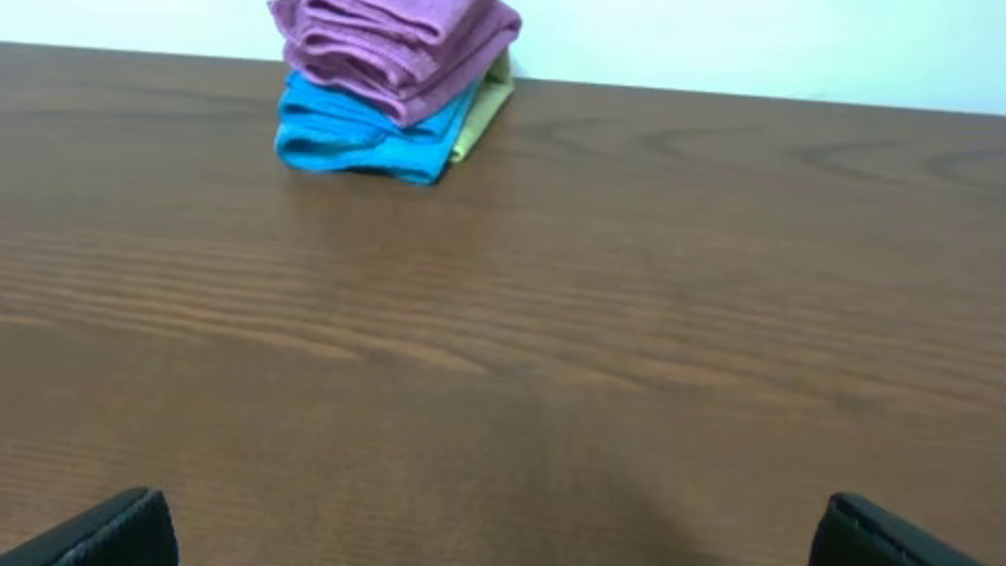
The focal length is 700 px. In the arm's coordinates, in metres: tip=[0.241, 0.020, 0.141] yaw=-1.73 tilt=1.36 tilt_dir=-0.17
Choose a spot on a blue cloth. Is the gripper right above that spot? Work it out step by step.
Blue cloth: pixel (337, 133)
Where the gripper would land: below the picture
Offset right in the picture: about -0.093 m
Offset up in the picture: about 0.360 m
Picture right, in the arm's axes = (cos(yaw), sin(yaw)) = (cos(-1.73), sin(-1.73)) = (-0.159, -0.987)
Picture up, in the arm's axes = (-sin(yaw), cos(yaw)) = (0.987, -0.159)
Move = offset right * picture right + offset up * picture up = -0.093 * (-0.159, -0.987) + 0.360 * (0.987, -0.159) = (0.370, 0.035) m
Goal = tip + move = (0.241, 0.020) + (0.370, 0.035) = (0.611, 0.055) m
Distance to move = sqrt(0.370^2 + 0.035^2) = 0.372 m
Lined up (within 0.02 m)? 0.372 >= 0.02, so no
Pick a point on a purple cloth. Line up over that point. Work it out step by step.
Purple cloth: pixel (400, 26)
Where the gripper would land: below the picture
Offset right in the picture: about -0.049 m
Offset up in the picture: about 0.355 m
Picture right, in the arm's axes = (cos(yaw), sin(yaw)) = (cos(-1.73), sin(-1.73)) = (-0.159, -0.987)
Picture up, in the arm's axes = (-sin(yaw), cos(yaw)) = (0.987, -0.159)
Move = offset right * picture right + offset up * picture up = -0.049 * (-0.159, -0.987) + 0.355 * (0.987, -0.159) = (0.358, -0.008) m
Goal = tip + move = (0.241, 0.020) + (0.358, -0.008) = (0.599, 0.012) m
Distance to move = sqrt(0.358^2 + (-0.008)^2) = 0.358 m
Lined up before moving (within 0.02 m)? 0.358 >= 0.02, so no
